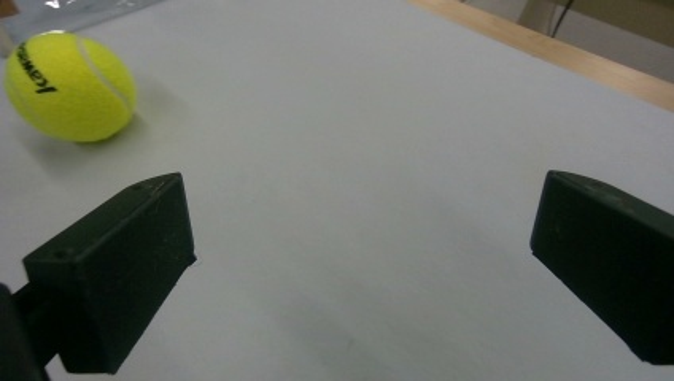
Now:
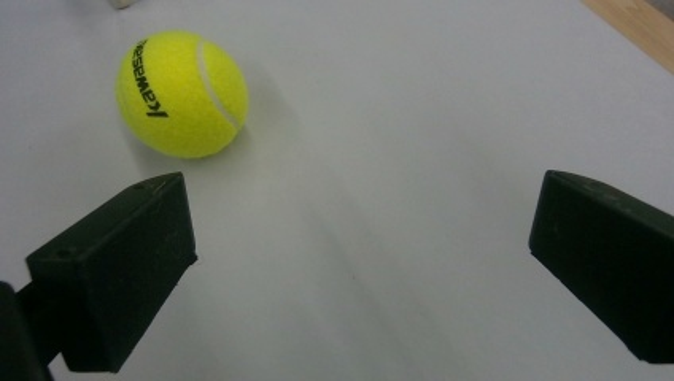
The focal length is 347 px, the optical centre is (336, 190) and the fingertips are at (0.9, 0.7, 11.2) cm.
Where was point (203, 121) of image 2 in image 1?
[91, 92]
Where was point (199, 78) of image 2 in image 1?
[81, 57]
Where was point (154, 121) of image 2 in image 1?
[45, 97]
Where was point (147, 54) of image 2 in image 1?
[30, 45]
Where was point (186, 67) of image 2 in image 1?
[68, 49]
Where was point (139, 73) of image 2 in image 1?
[24, 59]
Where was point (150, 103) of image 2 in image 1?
[37, 81]
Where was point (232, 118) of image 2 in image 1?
[120, 93]
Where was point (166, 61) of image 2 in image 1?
[48, 46]
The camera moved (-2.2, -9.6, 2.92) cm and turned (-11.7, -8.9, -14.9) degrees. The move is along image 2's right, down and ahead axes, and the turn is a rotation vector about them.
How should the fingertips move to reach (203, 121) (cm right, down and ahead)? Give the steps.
Same point in image 1: (91, 92)
Lens distortion: small
With the camera's turn undone = (91, 92) rotated by (11.7, 8.9, 14.9) degrees = (186, -33)
Disparity in y = -33 - 121 = -154 px
Pixels from centre = -33 - 190 = -223 px
Depth = (focal length * move down - pixels from centre * move ahead) / disparity = (347 * (-9.6) - (-223) * 2.92) / (-154) = (-3331.2 - (-651.16)) / (-154) = -2680.04 / (-154) = 17.4 cm
Right of the camera = (x - centre x) * depth / focal length = (203 - 336) * 17.4 / 347 = -6.7 cm
Down from the camera = (y - centre y) * depth / focal length = (121 - 190) * 17.4 / 347 = -3.5 cm
Offset = (right, down, depth) - fingertips = (-6.7, -3.5, 17.4) - (0.9, 0.7, 11.2) = (-7.6, -4.2, 6.2) cm
Between the fingers? no
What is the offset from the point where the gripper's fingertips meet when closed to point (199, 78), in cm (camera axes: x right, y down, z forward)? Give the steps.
Same point in image 1: (81, 57)
Lens distortion: small
With the camera's turn undone = (81, 57) rotated by (11.7, 8.9, 14.9) degrees = (182, -73)
Disparity in y = -73 - 78 = -151 px
Pixels from centre = -73 - 190 = -263 px
Depth = (focal length * move down - pixels from centre * move ahead) / disparity = (347 * (-9.6) - (-263) * 2.92) / (-151) = (-3331.2 - (-767.96)) / (-151) = -2563.24 / (-151) = 17.0 cm
Right of the camera = (x - centre x) * depth / focal length = (199 - 336) * 17.0 / 347 = -6.7 cm
Down from the camera = (y - centre y) * depth / focal length = (78 - 190) * 17.0 / 347 = -5.5 cm
Offset = (right, down, depth) - fingertips = (-6.7, -5.5, 17.0) - (0.9, 0.7, 11.2) = (-7.6, -6.2, 5.8) cm
Between the fingers? no
